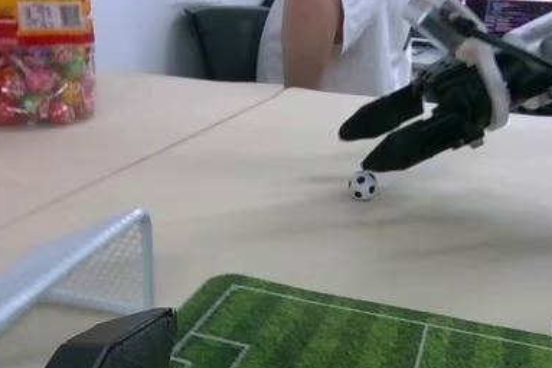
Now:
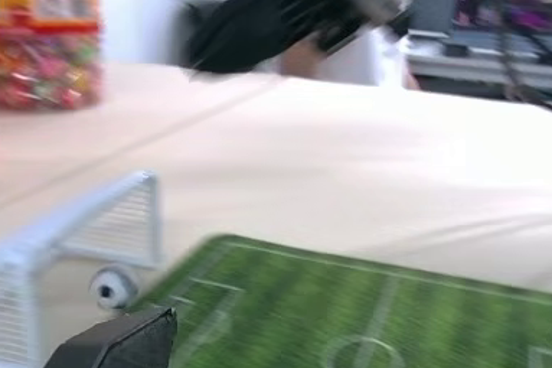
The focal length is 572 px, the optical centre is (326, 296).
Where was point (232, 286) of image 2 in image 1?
[239, 342]
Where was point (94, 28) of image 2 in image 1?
[85, 37]
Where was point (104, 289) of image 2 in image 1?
hidden
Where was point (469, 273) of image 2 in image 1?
[508, 321]
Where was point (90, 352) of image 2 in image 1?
on the gripper
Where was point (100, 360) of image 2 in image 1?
on the gripper
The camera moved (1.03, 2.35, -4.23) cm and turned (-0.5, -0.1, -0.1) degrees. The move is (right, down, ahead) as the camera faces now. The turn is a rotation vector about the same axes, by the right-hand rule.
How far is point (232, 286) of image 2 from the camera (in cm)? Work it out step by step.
In image 1: (239, 342)
Lens distortion: small
Corrected for the turn = (239, 342) rotated by (0.5, 0.1, 0.1) degrees = (240, 337)
Disparity in y = 337 - 286 = 51 px
Pixels from centre = 337 - 296 = 41 px
Depth = (focal length · move down - pixels from centre · move ahead) / disparity = (572 · 2.35 - 41 · (-4.23)) / 51 = (1344.2 - (-173.43)) / 51 = 1517.63 / 51 = 29.8 cm
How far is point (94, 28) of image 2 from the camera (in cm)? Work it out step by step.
In image 1: (85, 37)
Lens distortion: small
Corrected for the turn = (85, 37) rotated by (0.5, 0.1, 0.1) degrees = (86, 31)
Disparity in x = 86 - 94 = -8 px, too small to triangulate
Estimated depth ≈ 61.9 cm
